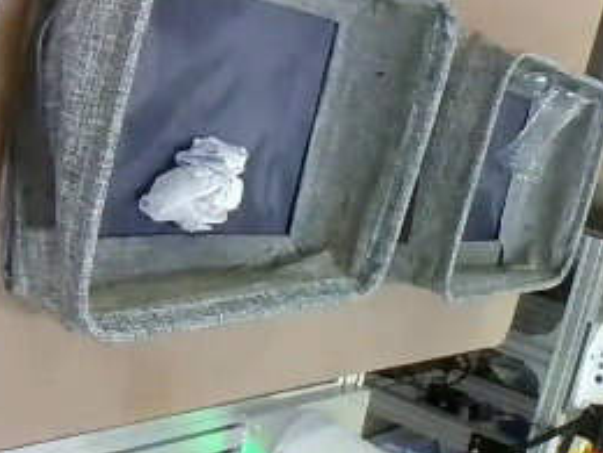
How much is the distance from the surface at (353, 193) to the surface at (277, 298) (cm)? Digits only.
13.5
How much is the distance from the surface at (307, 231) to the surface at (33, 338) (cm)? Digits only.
23.0
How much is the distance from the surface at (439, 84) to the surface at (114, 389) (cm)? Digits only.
30.2
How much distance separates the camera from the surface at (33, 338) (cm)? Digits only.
46.9
